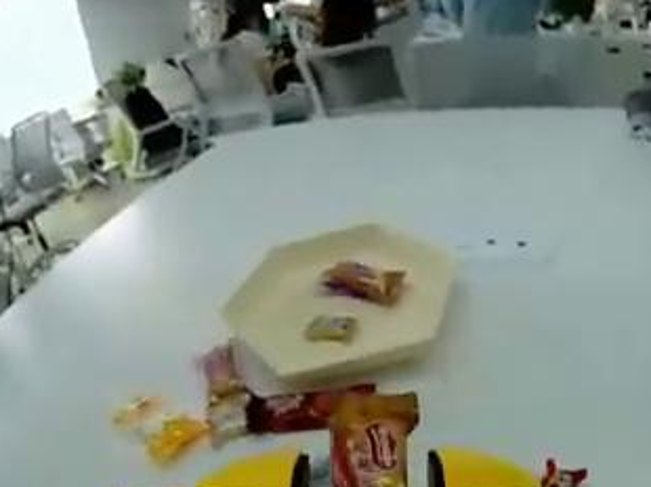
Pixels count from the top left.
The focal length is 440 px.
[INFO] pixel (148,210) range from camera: 80 cm
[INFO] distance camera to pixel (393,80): 175 cm
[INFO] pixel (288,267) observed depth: 47 cm
